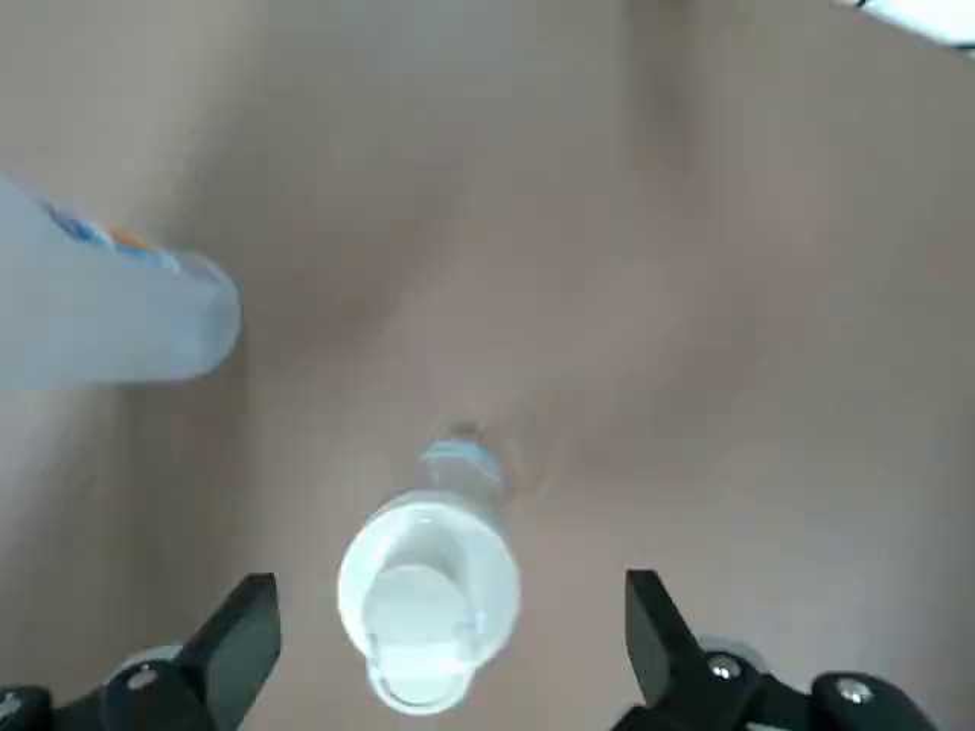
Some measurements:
Give the two-axis move, ignoring depth, that centers the gripper on the white cap at (428,574). Measure in m. A rough figure will do.
0.01 meters left, 0.02 meters down

Determine if the end effector, advanced 0.059 meters along its pointing direction, would still be short of the white cap at (428,574). Yes or no?
no

